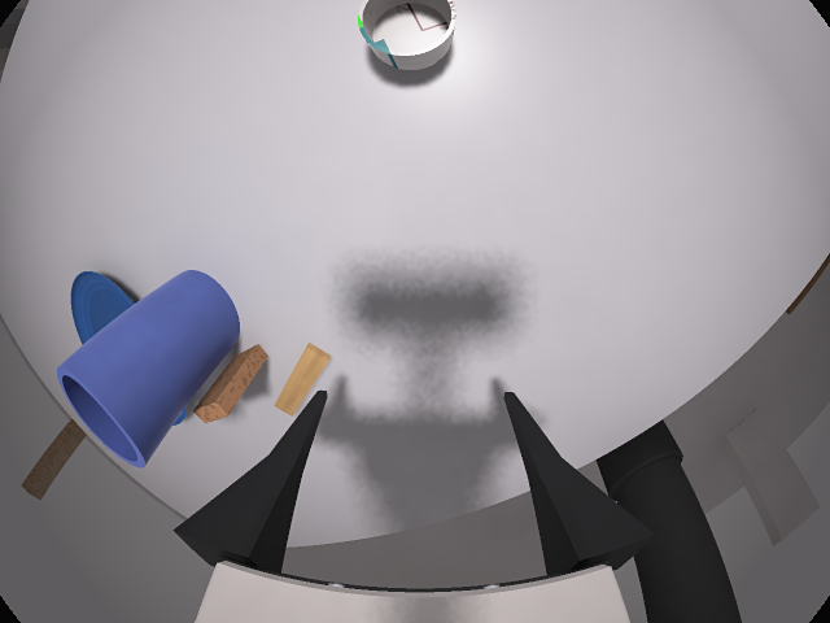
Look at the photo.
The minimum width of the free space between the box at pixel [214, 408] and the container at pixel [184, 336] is 0.6 cm.
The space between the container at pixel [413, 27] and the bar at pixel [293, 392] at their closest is 15.7 cm.
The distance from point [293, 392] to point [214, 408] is 6.5 cm.
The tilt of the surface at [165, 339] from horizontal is 90 deg.
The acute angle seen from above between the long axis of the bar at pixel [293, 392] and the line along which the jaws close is 56 deg.
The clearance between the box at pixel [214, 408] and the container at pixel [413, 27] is 17.7 cm.
